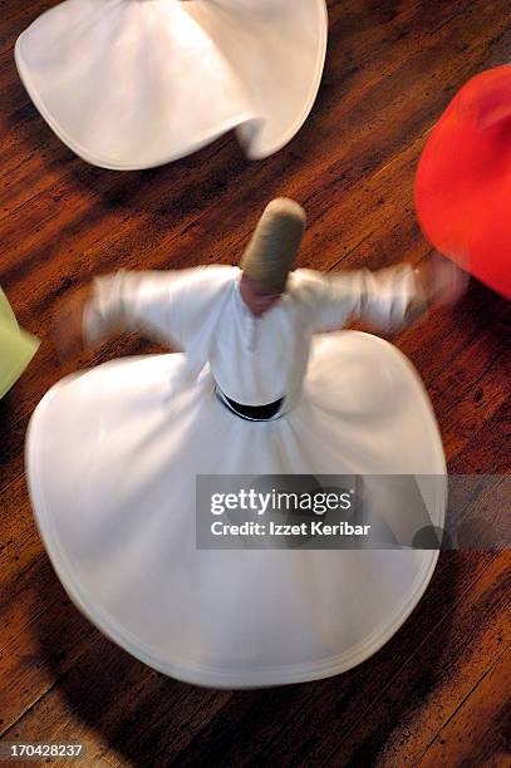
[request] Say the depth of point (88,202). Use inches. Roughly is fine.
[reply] 269
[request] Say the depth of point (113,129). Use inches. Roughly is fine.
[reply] 273
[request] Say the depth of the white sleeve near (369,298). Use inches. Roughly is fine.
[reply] 193
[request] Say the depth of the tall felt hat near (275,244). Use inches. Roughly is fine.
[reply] 178
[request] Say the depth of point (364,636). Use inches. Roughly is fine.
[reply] 211
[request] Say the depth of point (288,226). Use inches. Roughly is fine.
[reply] 178
